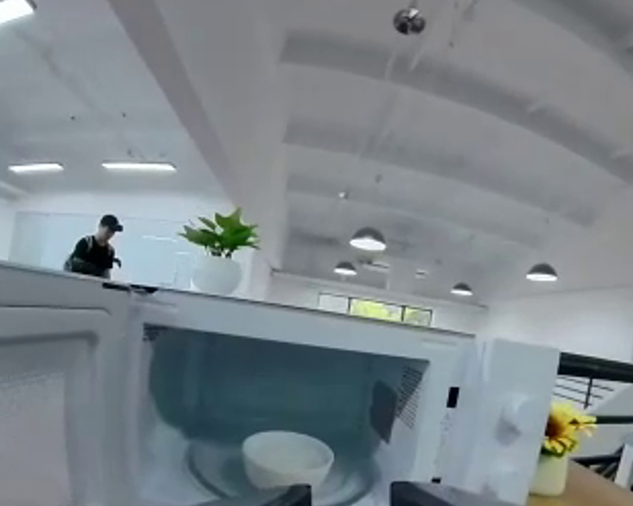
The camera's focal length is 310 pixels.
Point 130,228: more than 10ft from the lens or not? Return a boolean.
true

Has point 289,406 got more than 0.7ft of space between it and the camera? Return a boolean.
true

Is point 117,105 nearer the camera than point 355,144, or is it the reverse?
point 117,105

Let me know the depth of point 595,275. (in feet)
around 13.8ft

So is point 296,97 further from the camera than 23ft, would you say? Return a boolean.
false

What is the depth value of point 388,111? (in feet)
around 12.0ft

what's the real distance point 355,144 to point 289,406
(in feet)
around 13.8ft

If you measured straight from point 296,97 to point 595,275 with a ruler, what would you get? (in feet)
around 17.9ft

